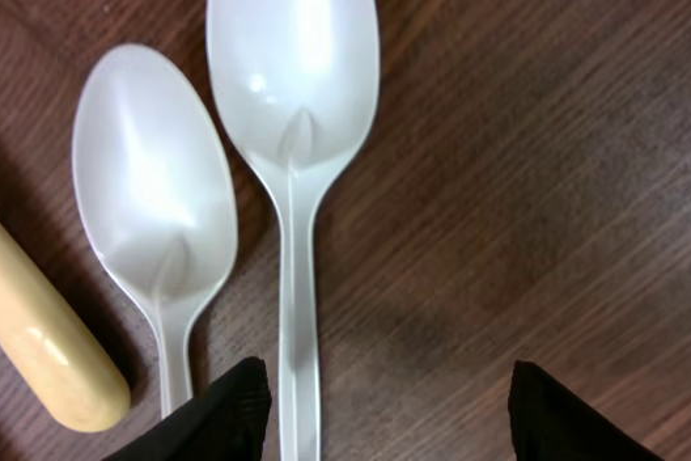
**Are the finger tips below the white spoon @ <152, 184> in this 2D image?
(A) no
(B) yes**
(B)

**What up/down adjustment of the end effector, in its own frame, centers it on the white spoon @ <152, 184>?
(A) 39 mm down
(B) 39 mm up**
(B)

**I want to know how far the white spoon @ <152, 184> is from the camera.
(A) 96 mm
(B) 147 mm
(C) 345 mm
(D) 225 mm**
(A)

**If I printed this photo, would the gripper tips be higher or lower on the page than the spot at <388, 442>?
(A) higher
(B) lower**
(A)

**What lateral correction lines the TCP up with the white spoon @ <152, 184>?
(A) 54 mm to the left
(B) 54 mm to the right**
(A)

